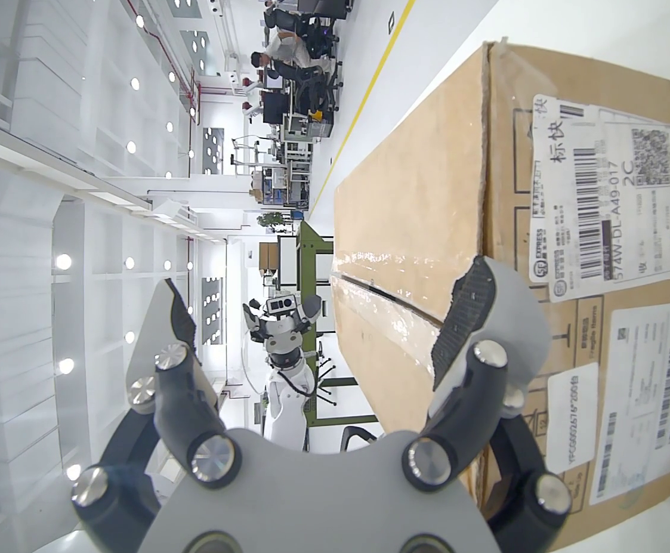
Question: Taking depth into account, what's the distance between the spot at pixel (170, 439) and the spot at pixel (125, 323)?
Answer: 620.0 cm

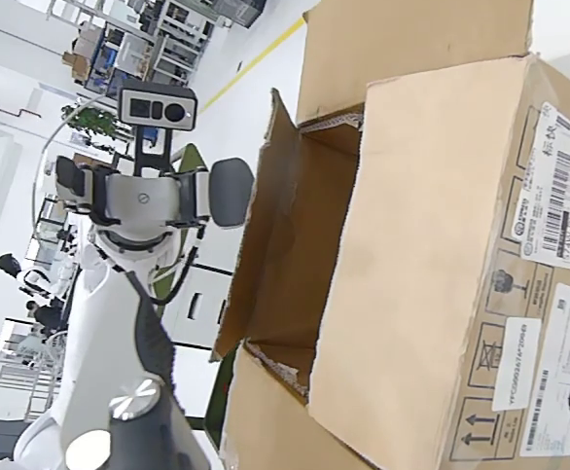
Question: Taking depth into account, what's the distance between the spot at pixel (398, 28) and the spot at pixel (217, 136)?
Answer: 394.0 cm

